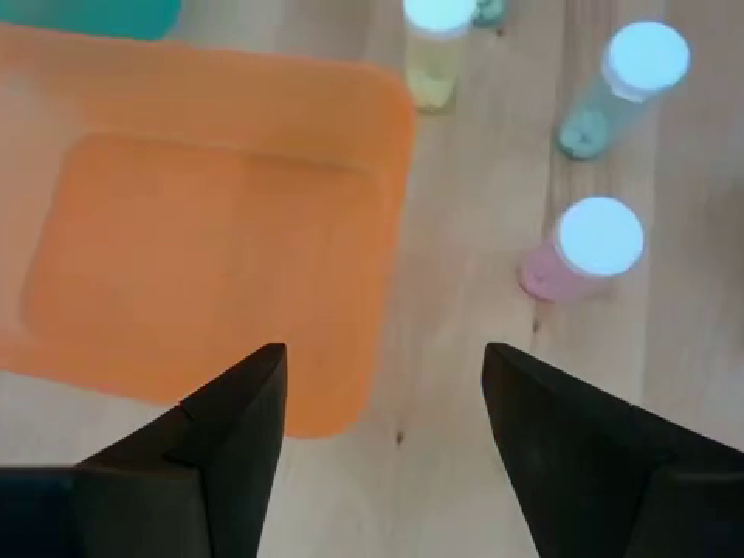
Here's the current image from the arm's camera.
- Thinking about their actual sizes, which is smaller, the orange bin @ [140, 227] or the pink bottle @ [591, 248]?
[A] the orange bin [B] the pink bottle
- [B] the pink bottle
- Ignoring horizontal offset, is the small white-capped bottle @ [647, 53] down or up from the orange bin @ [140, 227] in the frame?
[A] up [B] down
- [A] up
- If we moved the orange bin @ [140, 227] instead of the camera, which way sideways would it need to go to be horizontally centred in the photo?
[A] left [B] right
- [B] right
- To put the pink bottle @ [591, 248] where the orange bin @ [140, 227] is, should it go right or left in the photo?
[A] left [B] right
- [A] left
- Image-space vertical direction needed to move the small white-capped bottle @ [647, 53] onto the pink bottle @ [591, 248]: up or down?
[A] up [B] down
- [B] down
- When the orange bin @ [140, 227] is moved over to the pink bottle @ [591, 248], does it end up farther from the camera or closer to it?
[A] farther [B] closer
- [B] closer
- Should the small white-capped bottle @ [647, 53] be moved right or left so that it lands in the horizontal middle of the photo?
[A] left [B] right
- [A] left
